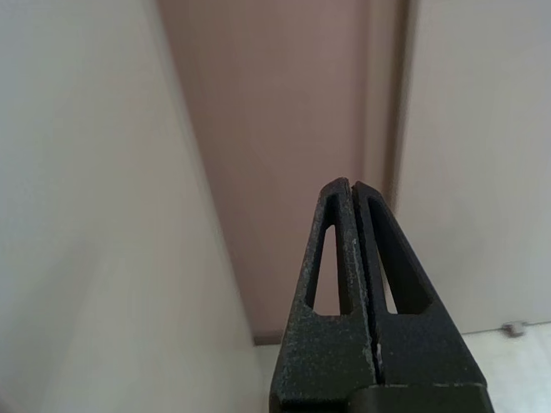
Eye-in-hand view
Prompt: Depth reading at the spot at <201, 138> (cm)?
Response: 62.5

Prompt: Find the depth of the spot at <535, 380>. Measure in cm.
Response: 87.6

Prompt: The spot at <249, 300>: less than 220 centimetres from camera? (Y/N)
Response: Y

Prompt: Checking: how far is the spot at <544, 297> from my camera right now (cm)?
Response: 84.2

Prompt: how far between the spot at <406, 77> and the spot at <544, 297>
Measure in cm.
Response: 65.7

